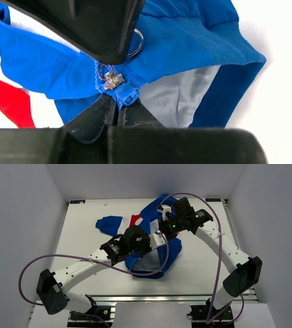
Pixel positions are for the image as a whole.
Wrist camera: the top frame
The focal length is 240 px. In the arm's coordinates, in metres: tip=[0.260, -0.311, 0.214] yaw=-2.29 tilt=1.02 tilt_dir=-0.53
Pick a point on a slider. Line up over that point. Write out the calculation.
Slider: at (113, 80)
Where the gripper would land: (169, 87)
Gap right in the image ≈ 0.005 m, ignoring height (the point only appears left of the landing spot because of the viewpoint)
Gap up in the image ≈ 0.005 m
Image right, in the arm's axes = (cos(yaw), sin(yaw)) = (cos(-2.29), sin(-2.29)) = (-0.659, -0.752)
Image up, in the arm's axes = (-sin(yaw), cos(yaw)) = (0.752, -0.659)
Move = gap right · image right + gap up · image up = 0.005 · (-0.659, -0.752) + 0.005 · (0.752, -0.659) = (0.000, -0.007) m
New position = tip + move = (0.260, -0.311) + (0.000, -0.007) = (0.260, -0.318) m
Distance to move = √(0.000² + (-0.007)²) = 0.007 m
Already lined up (within 0.02 m)? 0.007 < 0.02, so yes
